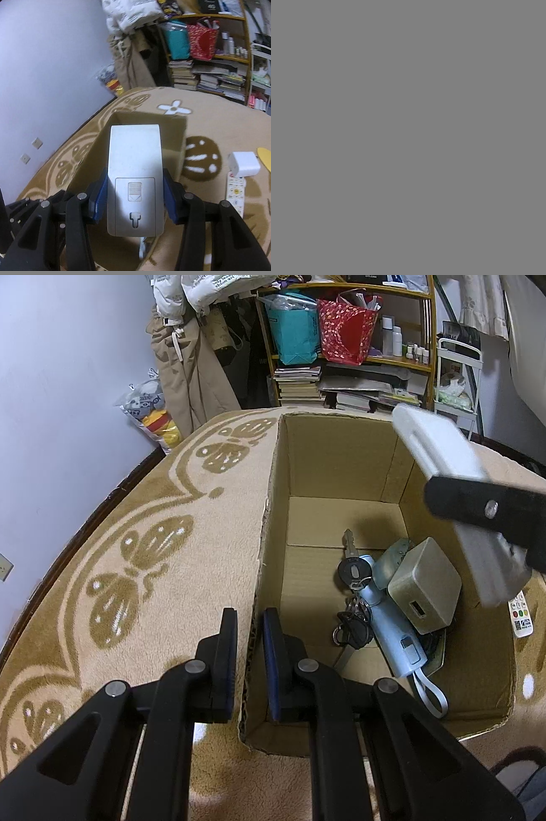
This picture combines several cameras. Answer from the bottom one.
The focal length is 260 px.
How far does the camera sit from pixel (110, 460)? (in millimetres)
936 millimetres
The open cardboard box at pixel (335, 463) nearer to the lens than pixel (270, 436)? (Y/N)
Y
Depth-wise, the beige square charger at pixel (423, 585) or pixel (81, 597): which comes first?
the beige square charger at pixel (423, 585)
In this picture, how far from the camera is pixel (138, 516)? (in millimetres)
342 millimetres
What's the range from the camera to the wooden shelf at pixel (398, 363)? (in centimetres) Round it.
72 centimetres
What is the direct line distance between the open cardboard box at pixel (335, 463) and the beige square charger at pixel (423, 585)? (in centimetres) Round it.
16 centimetres
